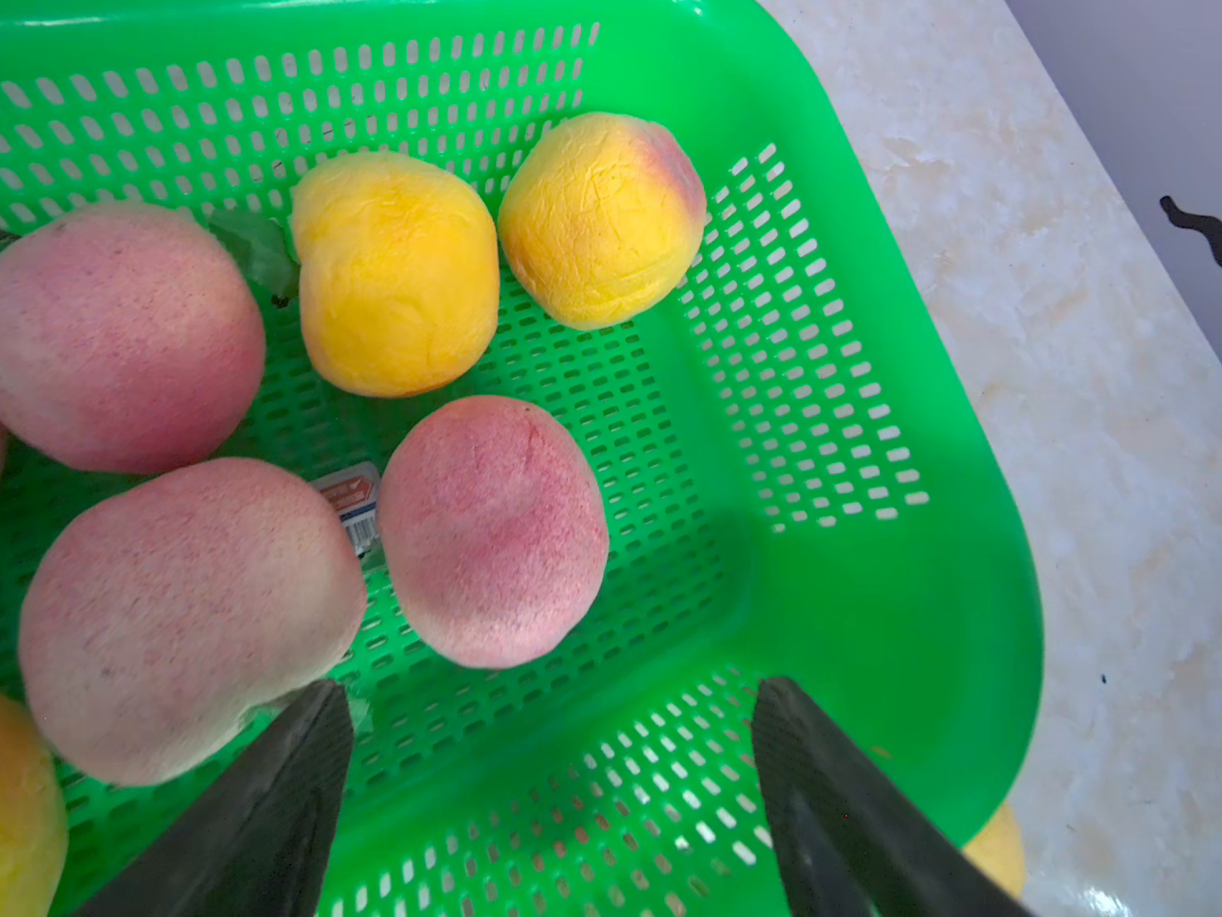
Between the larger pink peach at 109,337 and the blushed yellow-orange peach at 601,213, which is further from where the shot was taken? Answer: blushed yellow-orange peach
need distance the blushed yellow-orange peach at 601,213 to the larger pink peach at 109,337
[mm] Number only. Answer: 142
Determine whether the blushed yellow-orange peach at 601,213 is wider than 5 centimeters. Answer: yes
